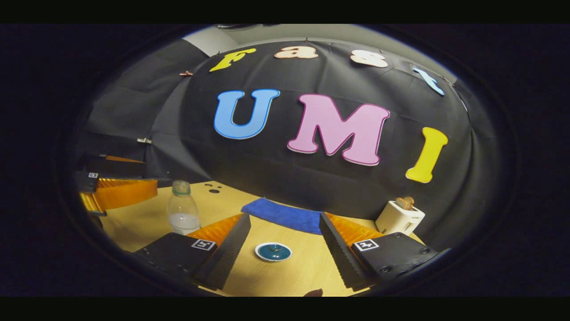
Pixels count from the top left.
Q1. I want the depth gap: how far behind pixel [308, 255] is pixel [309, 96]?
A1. Approximately 13.1cm

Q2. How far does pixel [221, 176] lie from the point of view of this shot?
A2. Approximately 66.5cm

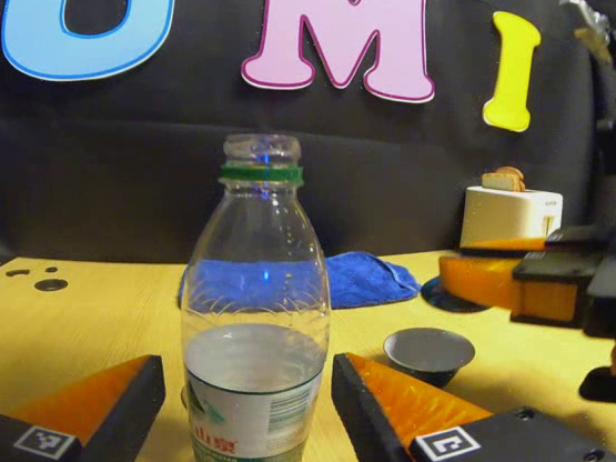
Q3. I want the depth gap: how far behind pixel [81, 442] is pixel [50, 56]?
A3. Approximately 29.5cm

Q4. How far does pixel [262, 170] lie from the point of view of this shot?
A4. Approximately 11.7cm

